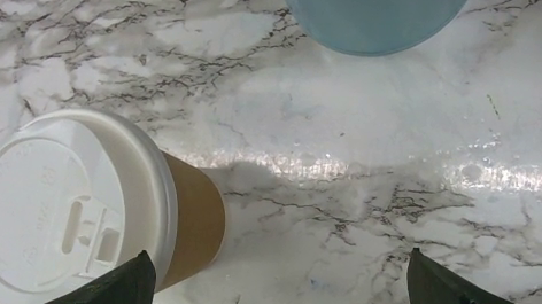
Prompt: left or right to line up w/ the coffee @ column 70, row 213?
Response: Left.

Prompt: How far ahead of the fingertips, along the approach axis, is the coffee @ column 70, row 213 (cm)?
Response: 2.5 cm.

